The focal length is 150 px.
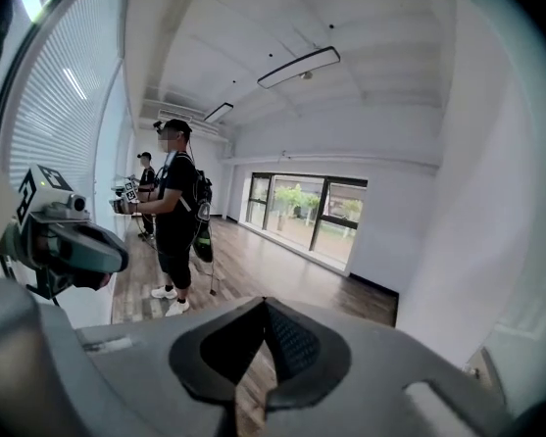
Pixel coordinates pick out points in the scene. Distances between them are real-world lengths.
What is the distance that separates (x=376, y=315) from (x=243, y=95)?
4739 millimetres

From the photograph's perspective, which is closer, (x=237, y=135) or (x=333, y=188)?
(x=333, y=188)

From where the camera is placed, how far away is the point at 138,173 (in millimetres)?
3334

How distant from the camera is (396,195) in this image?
2.004m

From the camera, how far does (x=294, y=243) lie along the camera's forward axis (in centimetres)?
380.2

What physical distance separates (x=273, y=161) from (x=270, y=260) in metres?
2.397

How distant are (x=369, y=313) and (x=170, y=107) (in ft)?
19.858

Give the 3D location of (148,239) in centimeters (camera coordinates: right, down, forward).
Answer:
(-258.8, 42.2, 251.3)

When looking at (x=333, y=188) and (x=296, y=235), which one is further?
(x=296, y=235)

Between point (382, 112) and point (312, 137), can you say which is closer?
point (382, 112)

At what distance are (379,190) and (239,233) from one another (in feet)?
11.369

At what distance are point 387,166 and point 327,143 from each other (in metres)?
1.182

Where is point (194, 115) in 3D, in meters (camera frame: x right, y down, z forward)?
(-2.198, -2.975, 3.454)

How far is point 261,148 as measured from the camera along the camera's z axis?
400.2 cm

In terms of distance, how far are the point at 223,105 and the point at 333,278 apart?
13.445ft

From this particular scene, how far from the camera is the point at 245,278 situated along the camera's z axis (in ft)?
6.811

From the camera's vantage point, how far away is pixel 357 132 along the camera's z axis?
7.437 ft

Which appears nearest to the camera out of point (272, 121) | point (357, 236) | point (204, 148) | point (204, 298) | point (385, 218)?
point (204, 298)

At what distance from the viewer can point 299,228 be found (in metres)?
3.806

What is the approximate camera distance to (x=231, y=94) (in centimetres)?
275.9

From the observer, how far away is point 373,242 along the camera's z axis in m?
2.303

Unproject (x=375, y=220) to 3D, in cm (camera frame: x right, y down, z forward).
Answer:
(176.3, 3.1, 227.5)

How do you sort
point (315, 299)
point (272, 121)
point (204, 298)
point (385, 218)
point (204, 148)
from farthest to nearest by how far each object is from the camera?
point (204, 148) > point (272, 121) > point (385, 218) > point (315, 299) > point (204, 298)
